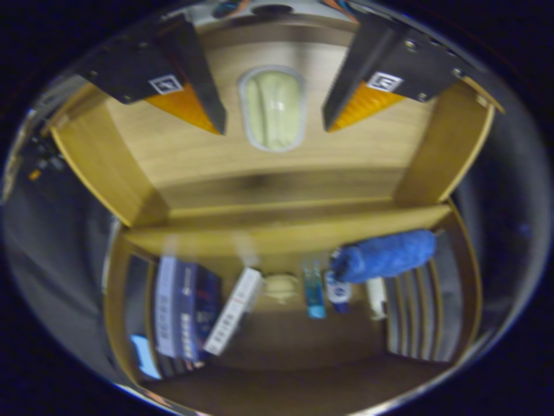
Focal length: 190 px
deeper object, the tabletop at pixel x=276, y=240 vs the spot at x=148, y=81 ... The tabletop at pixel x=276, y=240.
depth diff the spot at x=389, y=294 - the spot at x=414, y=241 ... 14 cm.
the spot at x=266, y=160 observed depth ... 28 cm.
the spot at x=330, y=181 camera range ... 32 cm.
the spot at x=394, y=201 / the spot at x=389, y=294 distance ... 27 cm.
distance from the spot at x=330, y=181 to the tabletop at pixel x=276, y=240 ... 16 cm.
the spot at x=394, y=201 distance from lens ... 35 cm.
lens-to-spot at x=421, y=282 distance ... 26 cm.
